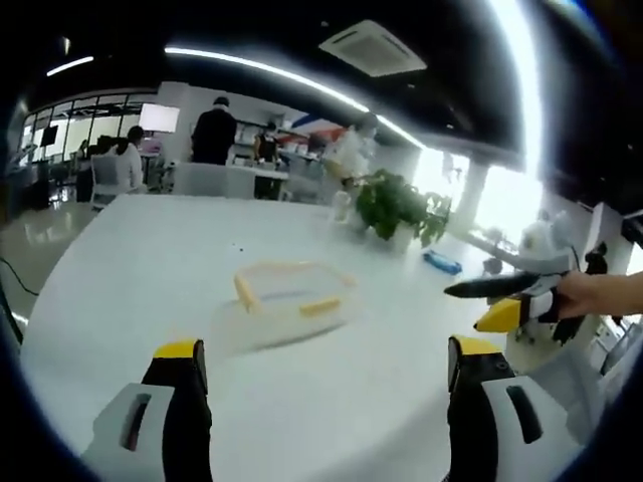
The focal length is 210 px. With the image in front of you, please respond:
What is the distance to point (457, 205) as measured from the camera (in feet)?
13.332

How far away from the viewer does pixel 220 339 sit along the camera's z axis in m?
0.238

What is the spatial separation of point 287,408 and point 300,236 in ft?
1.882

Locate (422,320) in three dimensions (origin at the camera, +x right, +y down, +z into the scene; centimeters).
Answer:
(20.1, 16.8, 39.9)

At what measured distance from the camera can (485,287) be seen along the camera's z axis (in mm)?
226

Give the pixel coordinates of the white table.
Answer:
(141,261)

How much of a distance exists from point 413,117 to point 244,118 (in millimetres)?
3887

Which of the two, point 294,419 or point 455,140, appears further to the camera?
point 455,140

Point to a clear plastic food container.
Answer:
(286, 301)

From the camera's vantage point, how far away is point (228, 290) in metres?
0.343

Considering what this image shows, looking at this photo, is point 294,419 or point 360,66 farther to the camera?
point 360,66

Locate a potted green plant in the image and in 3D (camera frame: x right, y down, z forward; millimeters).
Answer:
(397, 211), at (250, -108, 733)

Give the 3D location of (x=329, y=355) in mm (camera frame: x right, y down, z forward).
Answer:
(2, 160, 269)

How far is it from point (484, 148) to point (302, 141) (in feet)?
14.421

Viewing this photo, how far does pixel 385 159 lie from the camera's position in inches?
219.97

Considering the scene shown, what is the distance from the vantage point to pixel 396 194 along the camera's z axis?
2.448 feet

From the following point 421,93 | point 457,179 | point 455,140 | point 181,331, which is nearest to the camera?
point 181,331

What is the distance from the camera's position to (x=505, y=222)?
3164mm

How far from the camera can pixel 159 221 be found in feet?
1.666

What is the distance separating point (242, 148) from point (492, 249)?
5.968 m
